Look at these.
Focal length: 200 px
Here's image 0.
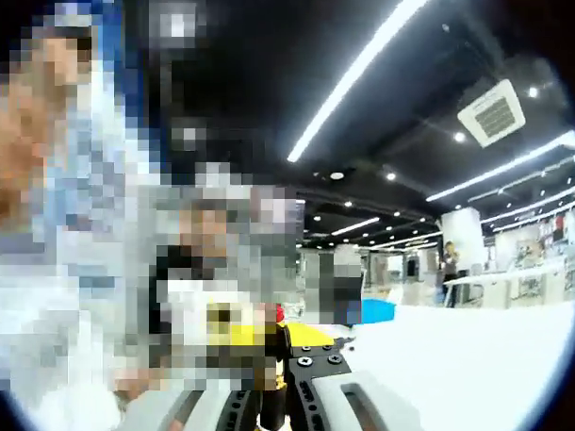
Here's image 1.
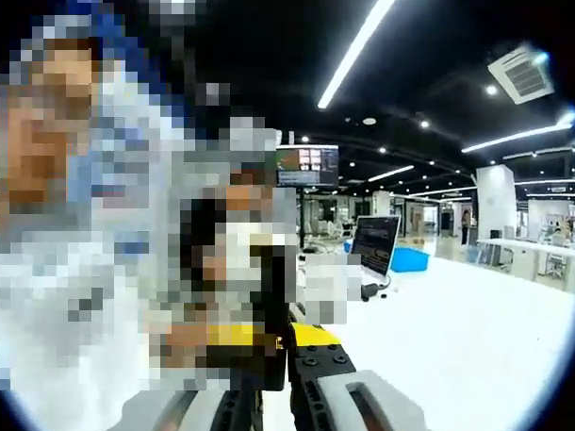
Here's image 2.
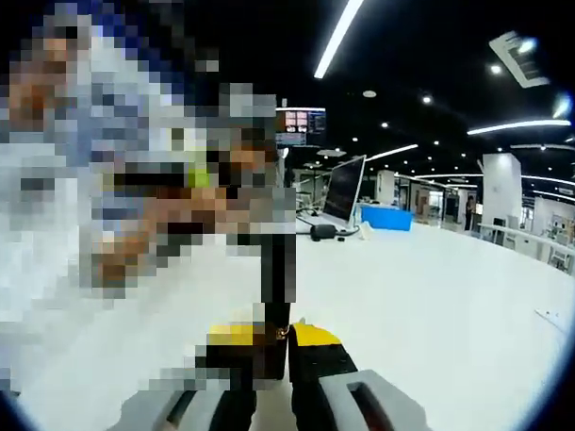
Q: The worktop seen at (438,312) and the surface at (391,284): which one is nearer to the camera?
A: The worktop seen at (438,312)
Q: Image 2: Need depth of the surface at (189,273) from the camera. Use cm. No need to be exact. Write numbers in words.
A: Twenty-eight centimetres
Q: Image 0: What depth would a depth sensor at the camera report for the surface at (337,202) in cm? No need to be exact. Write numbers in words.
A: Four hundred forty-four centimetres
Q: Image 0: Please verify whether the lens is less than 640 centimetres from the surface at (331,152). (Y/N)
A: Y
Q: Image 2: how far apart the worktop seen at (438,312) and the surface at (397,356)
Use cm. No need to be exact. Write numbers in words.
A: Eleven centimetres
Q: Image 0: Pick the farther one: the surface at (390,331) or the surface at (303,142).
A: The surface at (303,142)
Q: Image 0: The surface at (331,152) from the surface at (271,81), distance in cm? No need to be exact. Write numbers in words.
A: One hundred forty-nine centimetres
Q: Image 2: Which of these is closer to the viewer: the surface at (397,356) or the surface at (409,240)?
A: The surface at (397,356)
